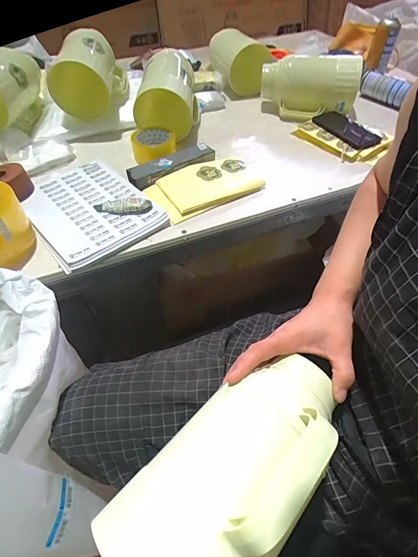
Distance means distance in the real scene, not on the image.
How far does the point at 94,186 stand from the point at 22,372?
428 mm

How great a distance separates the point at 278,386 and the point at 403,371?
0.114 metres

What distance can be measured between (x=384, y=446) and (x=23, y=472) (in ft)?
1.283

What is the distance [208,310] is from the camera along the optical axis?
97.4cm

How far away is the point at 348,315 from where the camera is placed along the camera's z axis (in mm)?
381

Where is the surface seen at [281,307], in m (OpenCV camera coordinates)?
(0.236, 0.093, 1.068)

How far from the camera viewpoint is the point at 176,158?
717 millimetres

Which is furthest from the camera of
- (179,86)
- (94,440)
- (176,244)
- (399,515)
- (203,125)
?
(203,125)

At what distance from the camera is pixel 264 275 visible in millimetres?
972

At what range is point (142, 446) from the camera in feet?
1.357

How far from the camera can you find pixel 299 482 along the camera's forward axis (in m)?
0.238

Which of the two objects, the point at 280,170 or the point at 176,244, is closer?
the point at 176,244

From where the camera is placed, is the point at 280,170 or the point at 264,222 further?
the point at 280,170

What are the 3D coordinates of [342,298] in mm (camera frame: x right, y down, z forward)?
(159, 24, 390)

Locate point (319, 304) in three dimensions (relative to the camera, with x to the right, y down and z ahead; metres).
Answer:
(0.131, 0.031, 0.390)

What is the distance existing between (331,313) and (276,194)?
377 millimetres

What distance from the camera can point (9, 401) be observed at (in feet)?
1.185

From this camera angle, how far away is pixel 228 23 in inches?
86.85

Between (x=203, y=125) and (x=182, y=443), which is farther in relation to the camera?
(x=203, y=125)

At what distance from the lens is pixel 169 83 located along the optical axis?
2.365 ft

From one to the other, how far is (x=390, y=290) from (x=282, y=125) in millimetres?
738

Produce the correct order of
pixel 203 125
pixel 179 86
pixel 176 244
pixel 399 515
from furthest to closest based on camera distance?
pixel 203 125 > pixel 179 86 > pixel 176 244 > pixel 399 515

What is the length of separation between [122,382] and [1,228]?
32.3 centimetres
